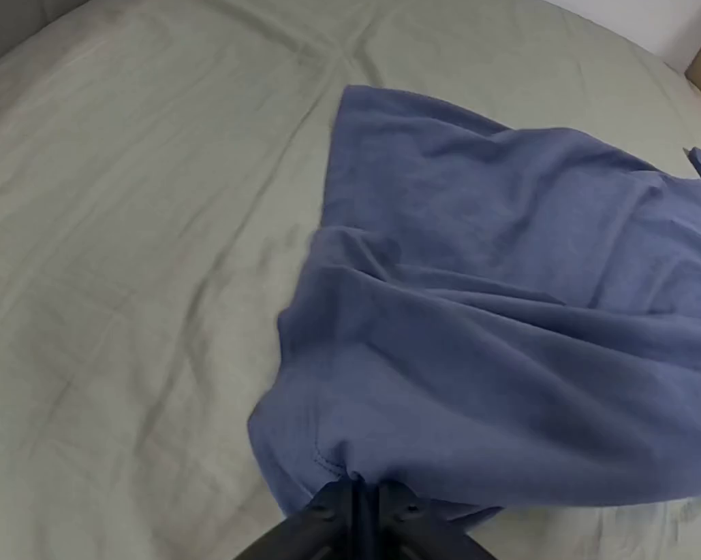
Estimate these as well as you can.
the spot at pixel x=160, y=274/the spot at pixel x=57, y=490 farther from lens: spot at pixel x=160, y=274
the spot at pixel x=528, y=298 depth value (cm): 19
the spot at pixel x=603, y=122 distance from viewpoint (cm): 36
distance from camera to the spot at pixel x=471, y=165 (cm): 25
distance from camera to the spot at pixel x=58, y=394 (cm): 15
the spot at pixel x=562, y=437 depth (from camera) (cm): 14
